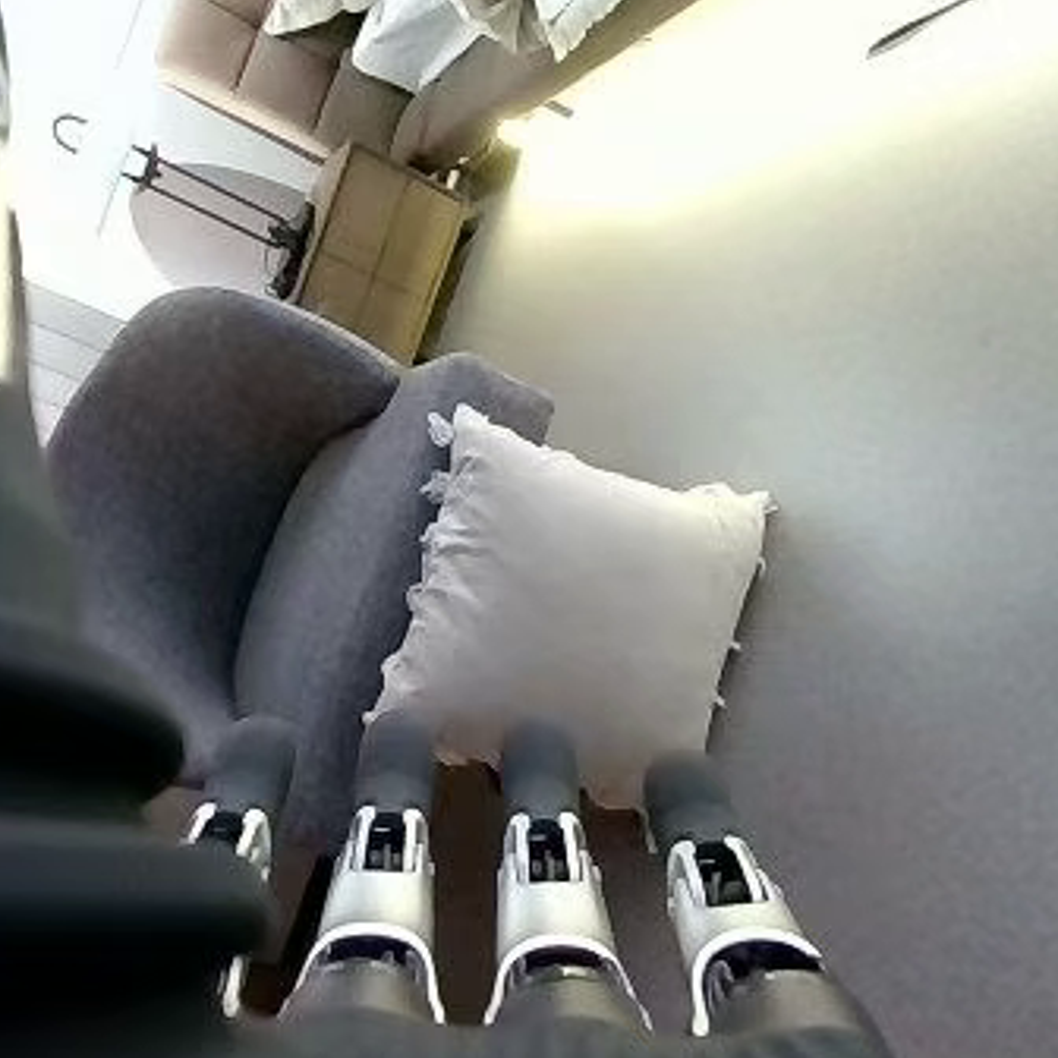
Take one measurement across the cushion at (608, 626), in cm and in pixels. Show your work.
Actual size: about 36.1 cm
Opposite edges: (423, 574), (726, 660)
Size in the image = sqrt((726 - 423)^2 + (660 - 574)^2) = 315 px
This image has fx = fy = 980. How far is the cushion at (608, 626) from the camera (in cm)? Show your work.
Depth = focal length * actual size / size in the image = 980 * 36.1 / 315 = 112.3 cm
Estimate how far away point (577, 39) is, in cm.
177.1
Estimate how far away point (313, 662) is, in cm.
122.4
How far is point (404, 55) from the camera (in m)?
2.648
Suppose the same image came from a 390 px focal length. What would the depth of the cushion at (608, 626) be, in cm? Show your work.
Depth = focal length * actual size / size in the image = 390 * 36.1 / 315 = 44.7 cm
